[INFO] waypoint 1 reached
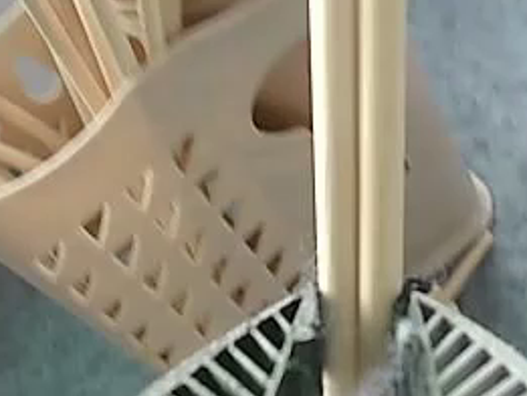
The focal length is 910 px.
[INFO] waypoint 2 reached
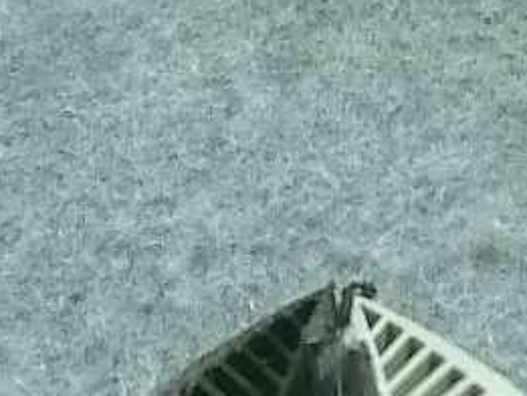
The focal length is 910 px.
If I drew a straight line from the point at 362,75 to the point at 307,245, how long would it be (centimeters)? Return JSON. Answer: {"estimate_cm": 3.8}
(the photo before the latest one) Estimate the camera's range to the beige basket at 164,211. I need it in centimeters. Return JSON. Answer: {"estimate_cm": 27.5}
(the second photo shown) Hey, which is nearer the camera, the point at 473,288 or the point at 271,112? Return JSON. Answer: {"estimate": "point at 473,288"}
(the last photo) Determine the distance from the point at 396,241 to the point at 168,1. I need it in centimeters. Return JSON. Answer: {"estimate_cm": 8.1}
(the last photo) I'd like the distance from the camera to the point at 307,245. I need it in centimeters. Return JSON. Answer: {"estimate_cm": 17.9}
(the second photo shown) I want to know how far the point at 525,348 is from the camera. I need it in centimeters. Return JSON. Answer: {"estimate_cm": 15.8}
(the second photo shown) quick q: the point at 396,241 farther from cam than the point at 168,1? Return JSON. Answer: {"estimate": false}
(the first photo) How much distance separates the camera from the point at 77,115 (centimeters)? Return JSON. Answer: {"estimate_cm": 31.6}
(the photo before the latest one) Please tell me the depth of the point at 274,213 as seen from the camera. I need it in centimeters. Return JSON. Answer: {"estimate_cm": 29.8}
